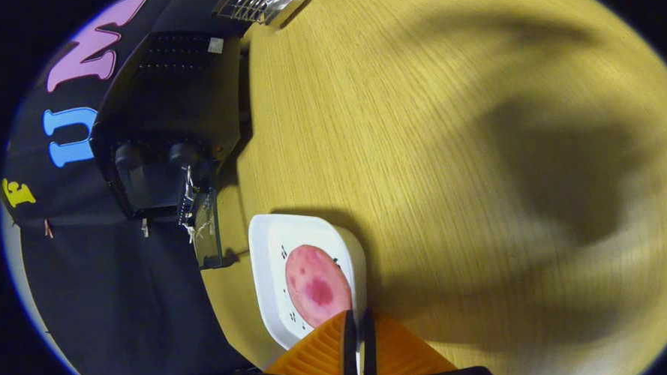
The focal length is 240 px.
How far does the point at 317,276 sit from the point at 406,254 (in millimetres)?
70

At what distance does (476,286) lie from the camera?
9.3cm

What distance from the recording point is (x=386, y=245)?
0.133 metres

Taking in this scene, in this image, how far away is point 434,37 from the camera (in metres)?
0.104

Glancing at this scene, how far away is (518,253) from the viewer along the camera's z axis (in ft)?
0.261

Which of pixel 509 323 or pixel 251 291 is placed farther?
pixel 251 291

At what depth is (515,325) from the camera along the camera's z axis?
0.240 feet

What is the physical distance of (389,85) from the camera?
0.423 feet

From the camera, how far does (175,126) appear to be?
201 mm

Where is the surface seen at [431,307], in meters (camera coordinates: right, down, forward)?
(0.053, 0.076, 0.109)

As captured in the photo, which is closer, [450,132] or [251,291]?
[450,132]

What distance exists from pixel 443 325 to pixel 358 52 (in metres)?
0.207

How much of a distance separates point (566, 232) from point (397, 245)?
9.1cm

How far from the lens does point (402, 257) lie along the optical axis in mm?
125

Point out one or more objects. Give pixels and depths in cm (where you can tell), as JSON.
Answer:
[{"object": "white plate", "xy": [269, 250], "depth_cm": 22.1}, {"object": "wire rack", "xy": [259, 0]}, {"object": "black toaster oven", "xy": [172, 133], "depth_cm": 20.4}]

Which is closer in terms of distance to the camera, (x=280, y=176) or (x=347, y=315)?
(x=347, y=315)

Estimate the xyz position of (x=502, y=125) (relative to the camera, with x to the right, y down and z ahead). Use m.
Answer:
(0.074, -0.034, 0.085)

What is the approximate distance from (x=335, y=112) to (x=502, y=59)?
11.3 centimetres
